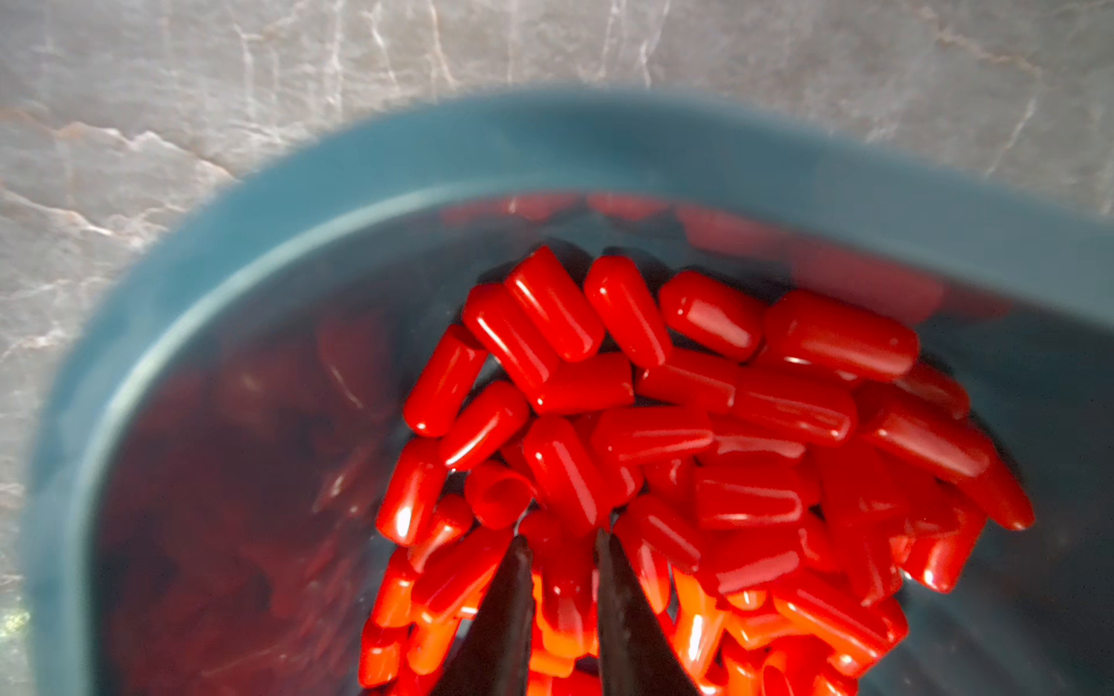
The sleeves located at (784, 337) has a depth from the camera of 3 inches.
